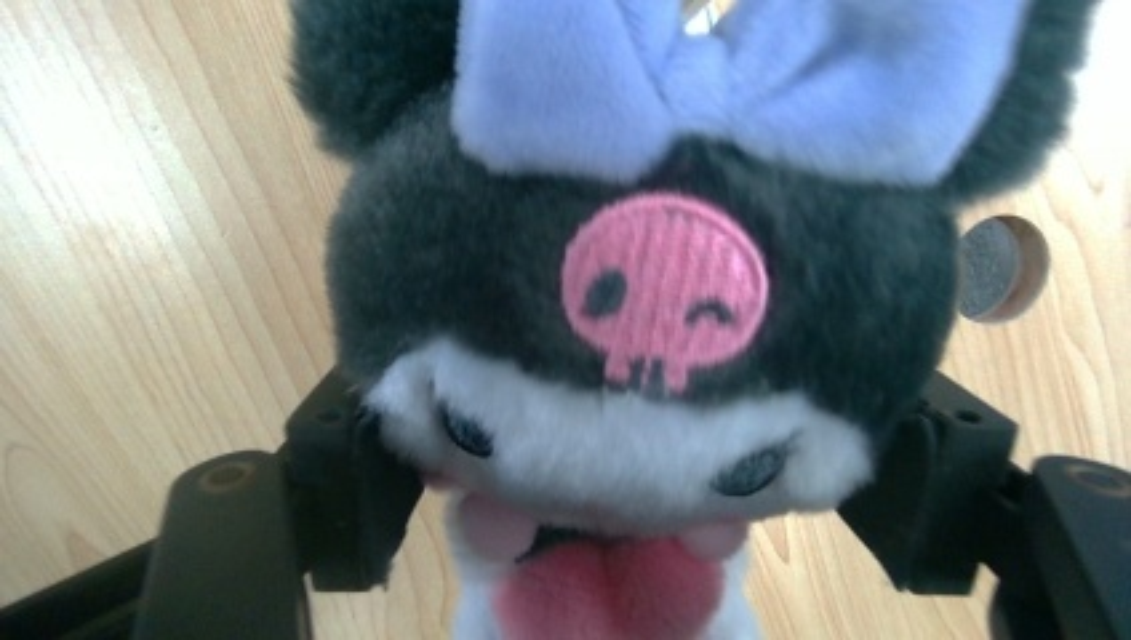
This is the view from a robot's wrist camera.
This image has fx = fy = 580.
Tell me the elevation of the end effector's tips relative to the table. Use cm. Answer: 13.1 centimeters
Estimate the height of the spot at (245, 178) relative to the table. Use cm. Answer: 0.0 centimeters
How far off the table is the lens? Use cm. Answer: 23.8 centimeters
